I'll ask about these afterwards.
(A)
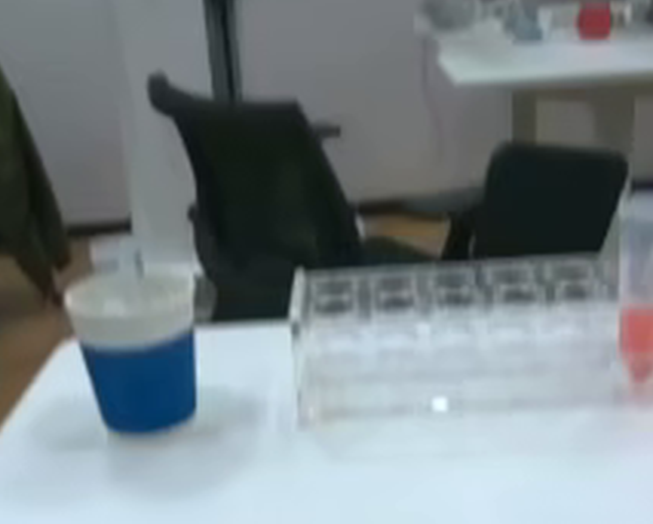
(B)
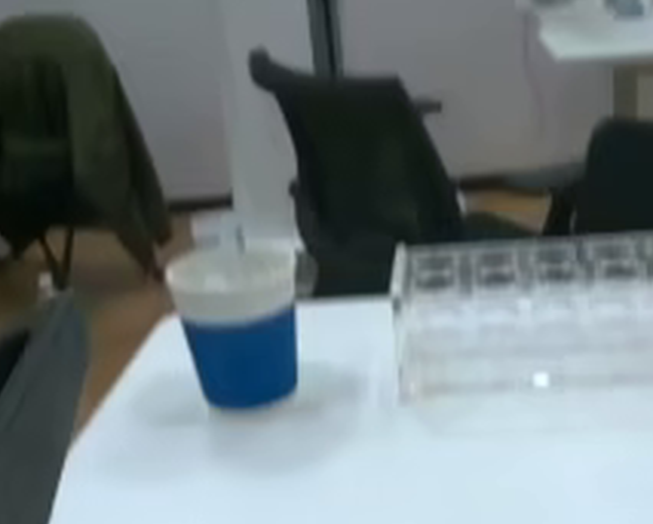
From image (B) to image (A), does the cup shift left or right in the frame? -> Left
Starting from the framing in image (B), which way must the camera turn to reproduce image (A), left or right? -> Right
